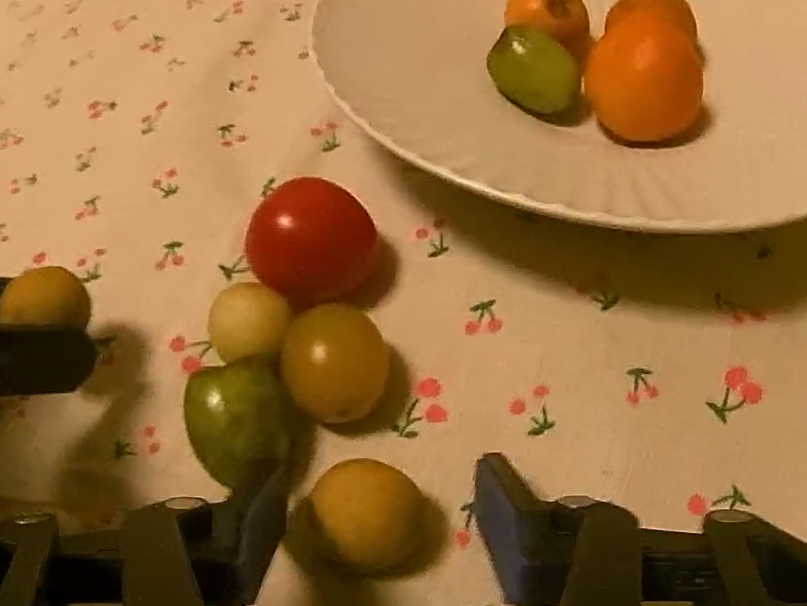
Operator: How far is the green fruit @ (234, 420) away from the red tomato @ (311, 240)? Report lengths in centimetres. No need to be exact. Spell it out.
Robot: Six centimetres.
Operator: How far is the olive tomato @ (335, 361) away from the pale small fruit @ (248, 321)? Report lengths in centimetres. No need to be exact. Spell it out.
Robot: Three centimetres.
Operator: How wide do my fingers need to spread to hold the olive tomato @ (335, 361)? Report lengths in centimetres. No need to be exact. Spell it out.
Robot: Three centimetres.
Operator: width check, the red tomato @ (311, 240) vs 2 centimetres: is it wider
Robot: Yes.
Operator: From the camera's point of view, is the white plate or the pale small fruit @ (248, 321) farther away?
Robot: The white plate.
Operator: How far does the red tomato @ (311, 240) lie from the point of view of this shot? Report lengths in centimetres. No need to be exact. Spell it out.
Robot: Twenty centimetres.
